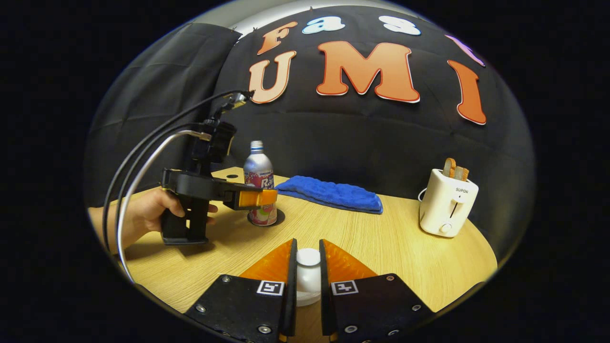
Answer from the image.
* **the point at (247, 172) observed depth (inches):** 10.5
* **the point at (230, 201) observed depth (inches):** 7.8
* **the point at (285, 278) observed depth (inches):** 3.2
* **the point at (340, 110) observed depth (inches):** 20.0
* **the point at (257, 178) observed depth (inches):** 10.5
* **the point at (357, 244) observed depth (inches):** 10.9
